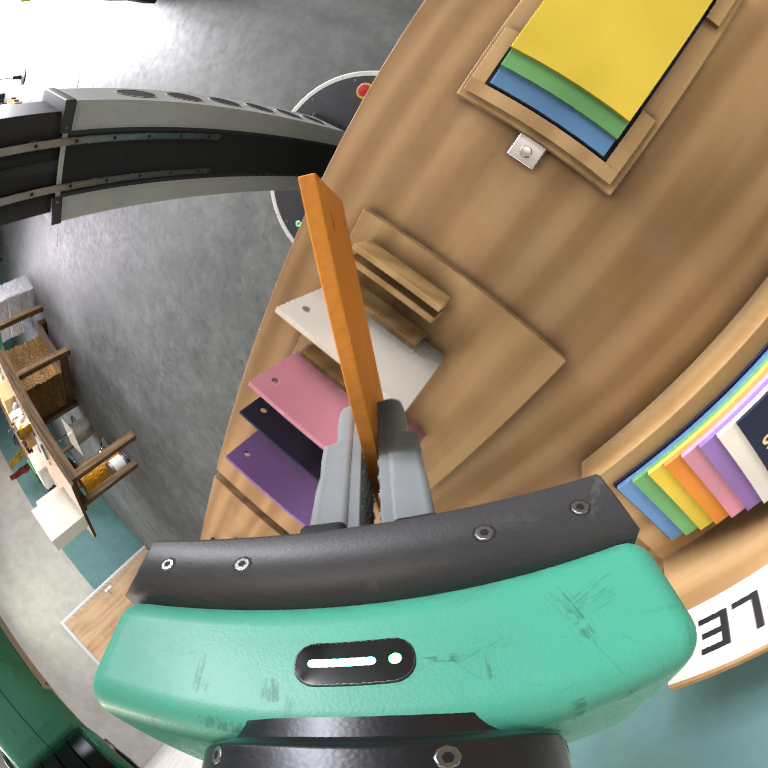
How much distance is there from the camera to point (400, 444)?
4.88 inches

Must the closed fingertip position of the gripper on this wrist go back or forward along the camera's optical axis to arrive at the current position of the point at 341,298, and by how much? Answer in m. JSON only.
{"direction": "back", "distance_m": 0.060}

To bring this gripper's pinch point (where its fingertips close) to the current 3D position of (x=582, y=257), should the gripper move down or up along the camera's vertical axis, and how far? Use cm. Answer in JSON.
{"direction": "up", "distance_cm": 11.7}

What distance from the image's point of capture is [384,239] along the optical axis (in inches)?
12.31

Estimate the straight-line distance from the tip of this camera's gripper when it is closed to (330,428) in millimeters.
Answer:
170

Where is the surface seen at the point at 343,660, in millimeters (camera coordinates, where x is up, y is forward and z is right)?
(-42, 46, -6)

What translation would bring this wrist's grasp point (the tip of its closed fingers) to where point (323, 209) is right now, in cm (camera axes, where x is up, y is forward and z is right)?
(6.5, -6.9, -1.3)

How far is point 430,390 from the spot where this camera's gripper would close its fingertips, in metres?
0.20

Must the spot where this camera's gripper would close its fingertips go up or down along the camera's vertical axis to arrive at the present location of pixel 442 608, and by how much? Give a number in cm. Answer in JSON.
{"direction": "down", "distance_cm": 2.0}

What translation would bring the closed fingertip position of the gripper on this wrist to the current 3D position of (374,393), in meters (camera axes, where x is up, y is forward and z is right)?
(0.013, -0.004, 0.000)

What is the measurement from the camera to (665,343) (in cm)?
25.3

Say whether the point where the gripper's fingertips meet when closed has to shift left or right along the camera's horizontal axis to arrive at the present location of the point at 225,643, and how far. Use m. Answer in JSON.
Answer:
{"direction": "left", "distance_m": 0.024}

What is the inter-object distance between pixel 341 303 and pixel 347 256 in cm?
5.4

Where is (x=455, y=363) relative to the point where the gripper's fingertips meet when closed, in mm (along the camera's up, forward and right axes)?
(35, 173, 69)

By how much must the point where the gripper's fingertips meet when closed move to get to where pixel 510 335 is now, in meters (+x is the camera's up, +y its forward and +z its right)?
(0.058, 0.140, 0.111)

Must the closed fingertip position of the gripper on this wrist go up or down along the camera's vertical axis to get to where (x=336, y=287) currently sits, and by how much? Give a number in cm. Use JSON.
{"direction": "up", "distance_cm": 4.4}

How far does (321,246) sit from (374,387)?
81mm

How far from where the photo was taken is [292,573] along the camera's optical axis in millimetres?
66

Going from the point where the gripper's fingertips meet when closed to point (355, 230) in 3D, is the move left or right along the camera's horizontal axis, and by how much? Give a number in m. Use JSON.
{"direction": "left", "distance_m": 0.022}

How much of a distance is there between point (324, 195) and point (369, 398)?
0.229 ft
